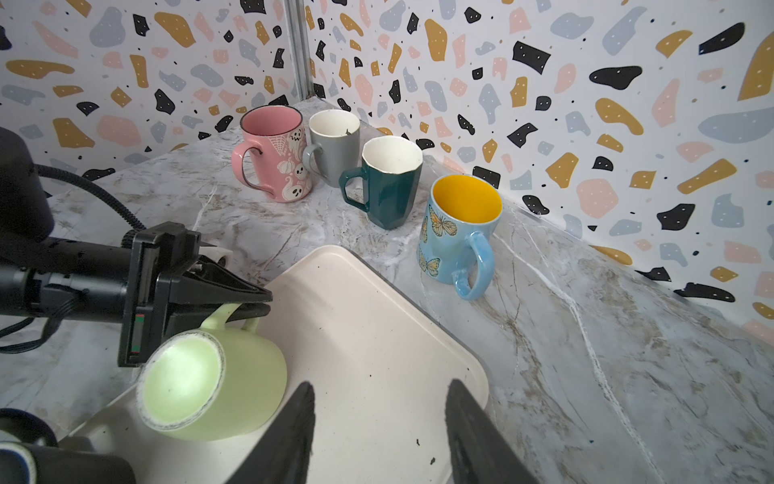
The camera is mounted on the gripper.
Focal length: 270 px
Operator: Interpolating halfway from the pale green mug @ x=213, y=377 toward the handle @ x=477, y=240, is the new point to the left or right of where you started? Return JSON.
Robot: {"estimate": "right"}
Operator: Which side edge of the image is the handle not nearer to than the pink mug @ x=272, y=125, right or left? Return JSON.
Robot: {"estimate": "left"}
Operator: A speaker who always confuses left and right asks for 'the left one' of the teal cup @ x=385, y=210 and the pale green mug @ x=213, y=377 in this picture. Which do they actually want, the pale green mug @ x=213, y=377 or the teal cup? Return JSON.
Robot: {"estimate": "the teal cup"}
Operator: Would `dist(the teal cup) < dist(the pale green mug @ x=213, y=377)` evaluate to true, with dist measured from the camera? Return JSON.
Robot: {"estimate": "no"}
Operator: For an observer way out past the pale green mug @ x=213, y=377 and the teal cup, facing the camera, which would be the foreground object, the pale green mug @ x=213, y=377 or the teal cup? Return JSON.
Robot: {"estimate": "the teal cup"}
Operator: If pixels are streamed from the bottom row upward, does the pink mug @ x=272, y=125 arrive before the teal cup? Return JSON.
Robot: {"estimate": "no"}
